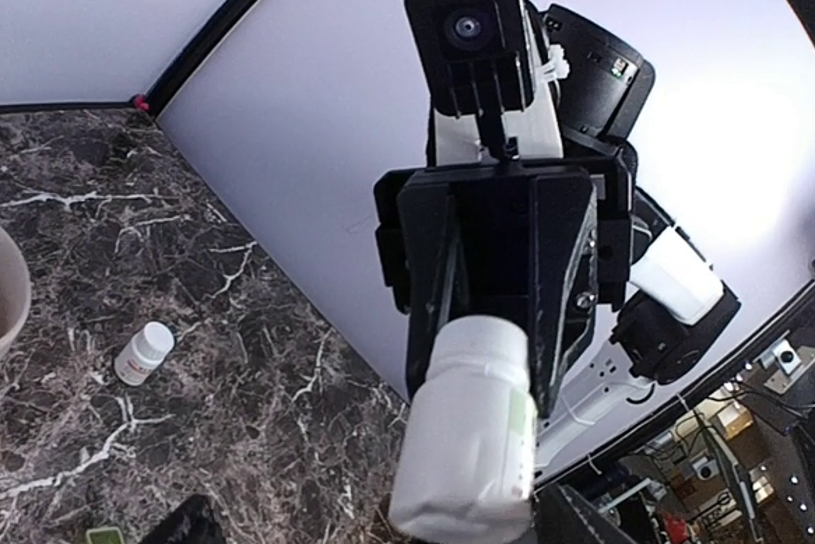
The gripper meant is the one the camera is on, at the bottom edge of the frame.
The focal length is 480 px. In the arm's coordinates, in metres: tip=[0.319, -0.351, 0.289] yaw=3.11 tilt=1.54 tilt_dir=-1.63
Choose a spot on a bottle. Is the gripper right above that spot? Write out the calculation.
Bottle: at (151, 343)
Where the gripper would land: (382, 518)
Error right in the image: about -0.039 m
Error up in the image: about 0.232 m
Image right, in the arm's axes = (cos(yaw), sin(yaw)) = (cos(3.11), sin(3.11)) = (-1.000, 0.032)
Image up, in the arm's axes = (-sin(yaw), cos(yaw)) = (-0.032, -1.000)
Move = error right * image right + error up * image up = -0.039 * (-1.000, 0.032) + 0.232 * (-0.032, -1.000) = (0.032, -0.233) m
Target = tip + move = (0.319, -0.351) + (0.032, -0.233) = (0.351, -0.584) m
Length of the move = sqrt(0.032^2 + (-0.233)^2) = 0.235 m
Lined up (within 0.02 m)? 0.235 >= 0.02, so no
